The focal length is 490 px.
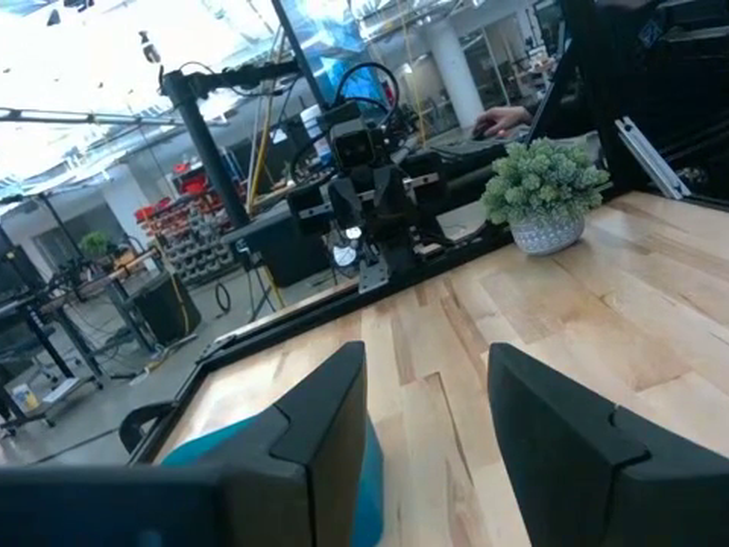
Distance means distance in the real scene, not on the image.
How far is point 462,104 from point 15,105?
3187 millimetres

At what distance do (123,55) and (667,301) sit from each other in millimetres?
4173

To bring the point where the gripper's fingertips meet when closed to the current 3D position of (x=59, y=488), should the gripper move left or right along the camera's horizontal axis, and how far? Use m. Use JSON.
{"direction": "left", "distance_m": 0.036}

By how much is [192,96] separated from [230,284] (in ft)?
9.910

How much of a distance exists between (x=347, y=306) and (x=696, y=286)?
1.121 ft

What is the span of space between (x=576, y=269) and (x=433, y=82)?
135.07 inches

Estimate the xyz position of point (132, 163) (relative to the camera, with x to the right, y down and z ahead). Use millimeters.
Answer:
(-1824, -869, 3951)

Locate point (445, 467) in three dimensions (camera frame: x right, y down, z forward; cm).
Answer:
(5.0, 11.8, 29.6)

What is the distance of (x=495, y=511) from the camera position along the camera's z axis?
0.255 metres

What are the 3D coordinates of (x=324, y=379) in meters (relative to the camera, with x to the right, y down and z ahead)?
(-0.007, 0.018, 0.085)

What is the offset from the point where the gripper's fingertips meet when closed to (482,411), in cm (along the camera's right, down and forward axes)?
(6.4, 7.2, 21.4)

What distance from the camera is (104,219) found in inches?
154.17

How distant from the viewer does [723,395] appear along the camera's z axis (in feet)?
0.825

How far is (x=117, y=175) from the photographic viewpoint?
12.887 ft

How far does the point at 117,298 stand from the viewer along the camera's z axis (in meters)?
3.520

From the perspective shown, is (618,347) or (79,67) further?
(79,67)

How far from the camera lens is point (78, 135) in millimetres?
3814

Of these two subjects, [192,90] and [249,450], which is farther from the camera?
[192,90]

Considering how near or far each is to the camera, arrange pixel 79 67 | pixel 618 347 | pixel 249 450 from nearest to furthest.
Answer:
pixel 249 450, pixel 618 347, pixel 79 67

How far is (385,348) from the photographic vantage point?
1.460 feet

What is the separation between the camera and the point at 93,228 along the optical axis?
3.889 meters

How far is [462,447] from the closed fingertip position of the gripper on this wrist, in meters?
0.219

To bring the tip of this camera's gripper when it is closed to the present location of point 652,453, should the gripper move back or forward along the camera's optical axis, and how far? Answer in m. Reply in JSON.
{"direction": "back", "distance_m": 0.050}

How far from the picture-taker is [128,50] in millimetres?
3642

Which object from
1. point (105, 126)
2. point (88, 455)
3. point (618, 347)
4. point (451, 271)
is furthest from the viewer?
point (105, 126)

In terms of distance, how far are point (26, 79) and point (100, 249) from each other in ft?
4.178

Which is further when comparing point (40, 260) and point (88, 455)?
point (40, 260)
